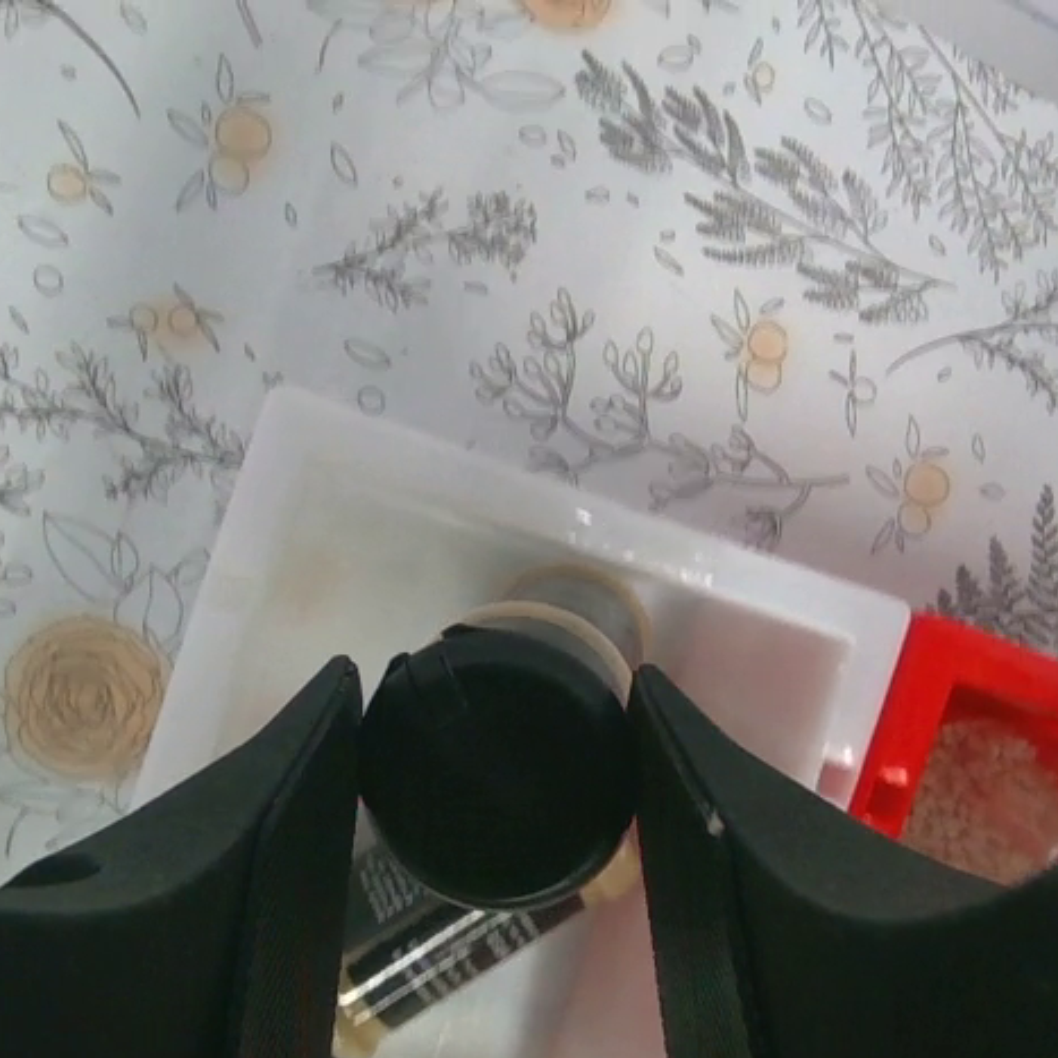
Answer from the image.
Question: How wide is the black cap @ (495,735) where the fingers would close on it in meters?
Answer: 0.036 meters

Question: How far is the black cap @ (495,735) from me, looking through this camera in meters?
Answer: 0.122 meters

